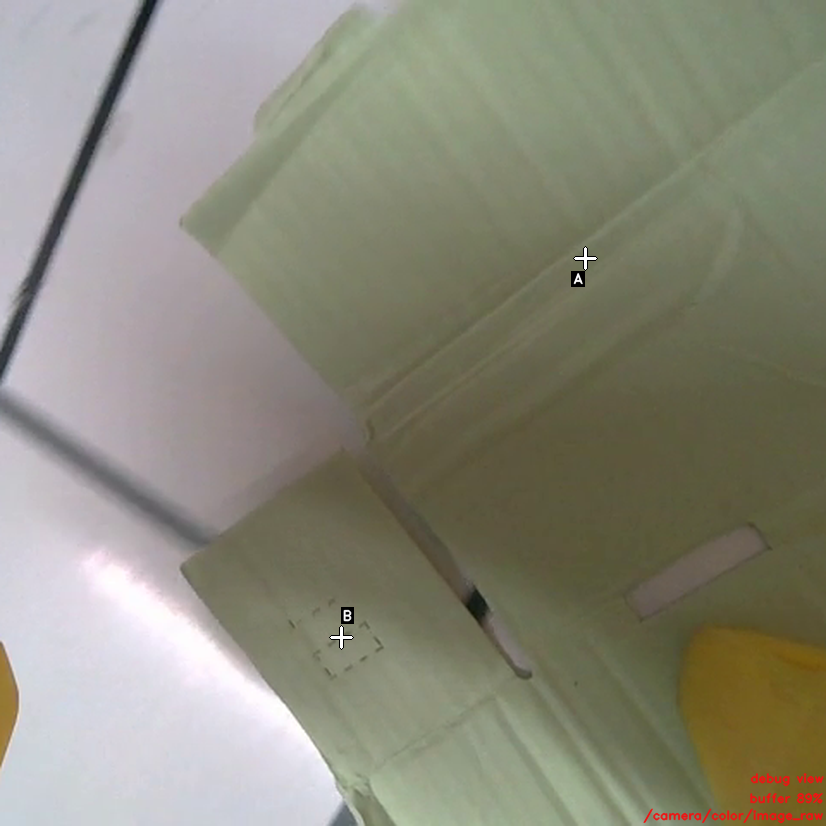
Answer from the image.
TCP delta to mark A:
right: 35 millimetres, then up: 49 millimetres, then forward: 31 millimetres
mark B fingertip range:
19 millimetres
